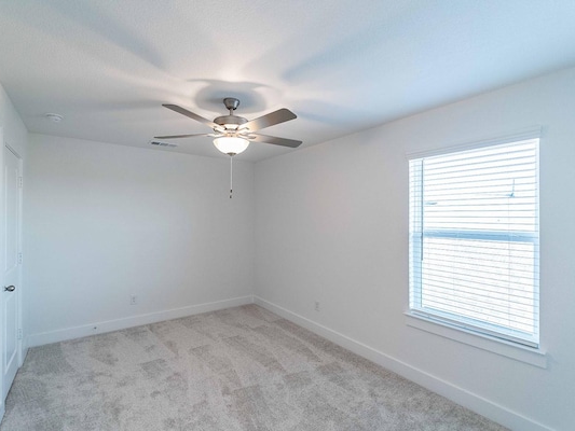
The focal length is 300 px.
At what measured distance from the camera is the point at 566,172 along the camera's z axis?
2.06 m

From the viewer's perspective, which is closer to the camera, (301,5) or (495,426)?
(301,5)

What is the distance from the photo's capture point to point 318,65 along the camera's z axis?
6.26ft

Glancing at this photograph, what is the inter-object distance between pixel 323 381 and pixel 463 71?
2736 millimetres

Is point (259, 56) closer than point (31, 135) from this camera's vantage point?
Yes

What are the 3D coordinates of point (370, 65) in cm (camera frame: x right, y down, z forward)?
(52, -94, 193)

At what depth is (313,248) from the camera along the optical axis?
4100 mm

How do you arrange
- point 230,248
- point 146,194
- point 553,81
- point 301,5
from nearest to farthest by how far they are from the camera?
point 301,5 → point 553,81 → point 146,194 → point 230,248

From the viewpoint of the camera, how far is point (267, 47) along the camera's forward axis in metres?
1.71

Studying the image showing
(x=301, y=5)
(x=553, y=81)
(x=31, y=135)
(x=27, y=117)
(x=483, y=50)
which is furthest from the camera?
(x=31, y=135)

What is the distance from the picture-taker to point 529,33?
1.65 meters

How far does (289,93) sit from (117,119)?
1.75 metres

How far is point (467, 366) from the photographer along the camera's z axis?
98.9 inches

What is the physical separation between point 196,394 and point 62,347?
6.50ft

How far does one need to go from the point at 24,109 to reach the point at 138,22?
1964 millimetres

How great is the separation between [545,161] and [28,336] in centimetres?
517

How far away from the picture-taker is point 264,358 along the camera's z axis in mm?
3257

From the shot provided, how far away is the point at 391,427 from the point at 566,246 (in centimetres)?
173

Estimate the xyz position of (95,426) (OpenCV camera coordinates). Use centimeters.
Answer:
(-141, 154, 215)

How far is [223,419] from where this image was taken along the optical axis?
227 centimetres

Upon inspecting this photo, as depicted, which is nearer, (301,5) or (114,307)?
(301,5)

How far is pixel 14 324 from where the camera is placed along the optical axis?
2.75 m

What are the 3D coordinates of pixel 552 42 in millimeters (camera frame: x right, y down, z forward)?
(1450, -950, 1738)
